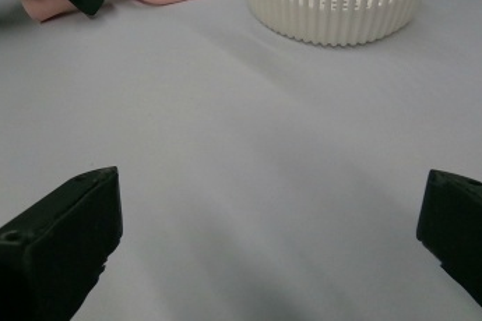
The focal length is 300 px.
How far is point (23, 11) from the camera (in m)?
0.35
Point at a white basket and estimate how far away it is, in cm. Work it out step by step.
Position in the image: (299, 10)
Edge pixels: (256, 16), (412, 16)
Size in pixels = 412 - 256 = 156 px
Real size: about 12.1 cm
Distance from the camera = focal length * real size / size in pixels = 300 * 12.1 / 156 = 23.3 cm
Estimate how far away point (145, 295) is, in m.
0.14
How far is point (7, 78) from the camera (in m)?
0.27
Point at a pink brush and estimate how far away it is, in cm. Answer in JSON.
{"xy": [44, 3], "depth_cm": 30.9}
